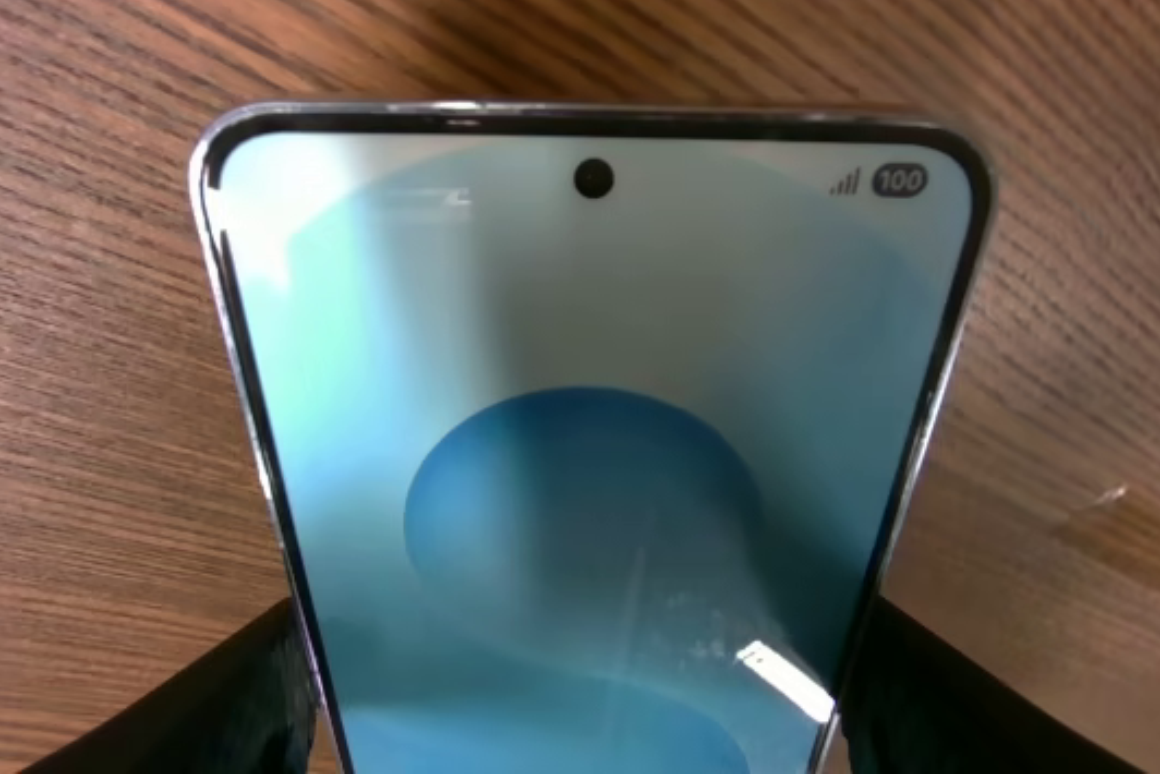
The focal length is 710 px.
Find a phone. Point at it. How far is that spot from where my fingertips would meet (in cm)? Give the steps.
Where the fingertips would meet: pixel (573, 634), depth ≈ 9.5 cm
Phone: pixel (591, 315), depth ≈ 6.4 cm
Ahead = object depth − fingertip depth = 6.4 − 9.5 = -3.1 cm
Right of the fingertips ≈ 0.2 cm
Down from the fingertips ≈ -4.0 cm
Total distance = √(ahead² + right² + down²) = √((-3.1)² + 0.2² + (-4.0)²) = 5.1 cm
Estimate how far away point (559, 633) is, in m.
0.083
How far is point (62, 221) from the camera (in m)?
0.080
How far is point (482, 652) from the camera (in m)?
0.084
